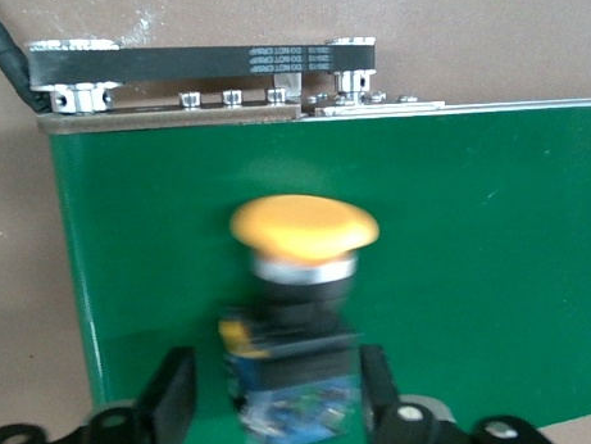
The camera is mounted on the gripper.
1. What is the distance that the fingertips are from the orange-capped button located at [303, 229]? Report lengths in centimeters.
4.9 centimeters
